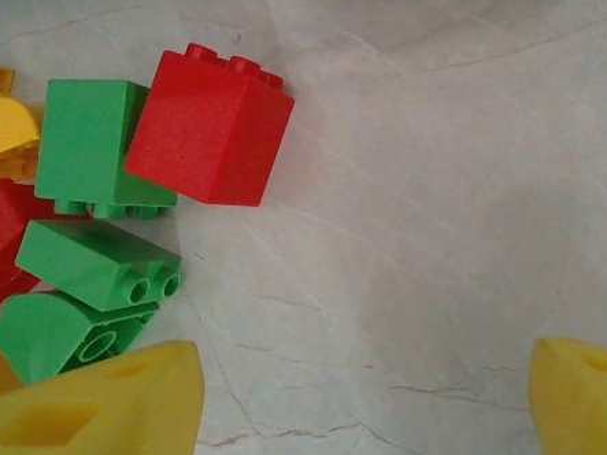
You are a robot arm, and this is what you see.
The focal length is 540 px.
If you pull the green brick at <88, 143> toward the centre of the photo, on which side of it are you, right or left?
Right
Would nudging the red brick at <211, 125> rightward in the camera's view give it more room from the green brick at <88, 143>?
Yes
